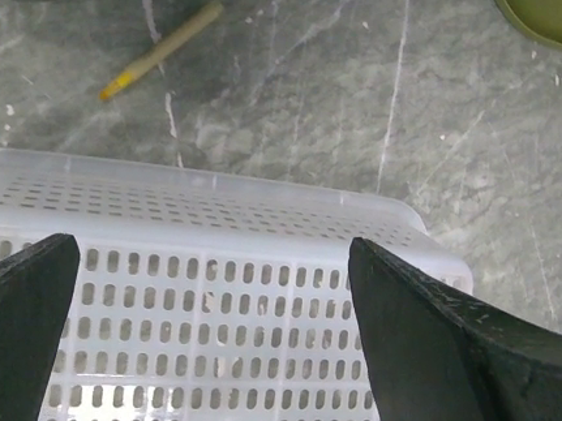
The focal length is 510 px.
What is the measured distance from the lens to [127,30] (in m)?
0.328

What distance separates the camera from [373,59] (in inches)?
15.50

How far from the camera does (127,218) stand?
24.5 cm

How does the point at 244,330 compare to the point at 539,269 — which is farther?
the point at 539,269

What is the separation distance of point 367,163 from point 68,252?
0.939ft

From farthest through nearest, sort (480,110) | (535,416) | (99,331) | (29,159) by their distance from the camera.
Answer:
(480,110) → (29,159) → (99,331) → (535,416)

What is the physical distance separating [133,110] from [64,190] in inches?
3.22

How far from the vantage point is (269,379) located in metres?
0.263

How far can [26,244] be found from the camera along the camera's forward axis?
0.726 feet

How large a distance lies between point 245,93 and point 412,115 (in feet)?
0.448

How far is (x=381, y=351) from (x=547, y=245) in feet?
1.264

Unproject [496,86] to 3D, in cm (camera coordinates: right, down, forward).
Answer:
(17.8, -10.3, 43.5)

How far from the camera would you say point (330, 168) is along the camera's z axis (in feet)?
1.259

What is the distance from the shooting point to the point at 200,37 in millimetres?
346

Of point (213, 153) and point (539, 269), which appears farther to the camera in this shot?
point (539, 269)

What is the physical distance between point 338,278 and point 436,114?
0.202 metres

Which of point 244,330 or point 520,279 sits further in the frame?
point 520,279

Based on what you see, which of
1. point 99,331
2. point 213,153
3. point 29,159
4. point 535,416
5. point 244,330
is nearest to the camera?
point 535,416

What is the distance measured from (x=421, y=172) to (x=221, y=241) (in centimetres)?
21.6

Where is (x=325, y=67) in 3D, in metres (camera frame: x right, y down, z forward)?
(0.033, -0.107, 0.380)

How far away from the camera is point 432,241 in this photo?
12.85 inches

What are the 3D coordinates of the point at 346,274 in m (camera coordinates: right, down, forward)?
(0.034, 0.034, 0.277)

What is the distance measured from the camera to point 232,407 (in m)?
0.257
